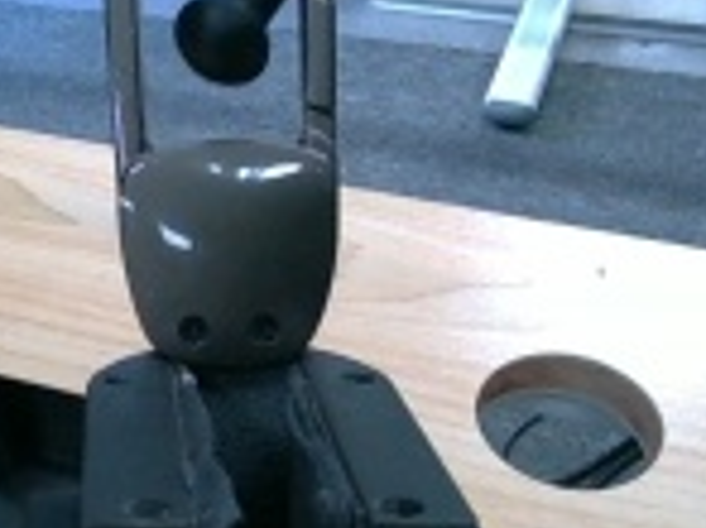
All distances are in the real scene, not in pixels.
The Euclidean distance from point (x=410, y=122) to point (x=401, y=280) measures 123.7 cm.
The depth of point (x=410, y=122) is 156.4 cm.
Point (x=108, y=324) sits 32.5 cm from the camera.
